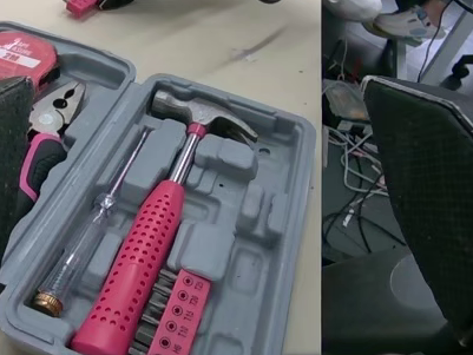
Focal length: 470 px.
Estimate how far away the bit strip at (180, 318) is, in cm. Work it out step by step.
True size: about 1.7 cm
Edges: (164, 312), (199, 326)
Apparent size = sqrt((199 - 164)^2 + (326 - 312)^2) = 38 px
Distance = focal length * true size / apparent size = 470 * 1.7 / 38 = 21.0 cm
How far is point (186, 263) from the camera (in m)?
0.23
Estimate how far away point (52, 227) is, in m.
0.23
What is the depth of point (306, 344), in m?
0.21
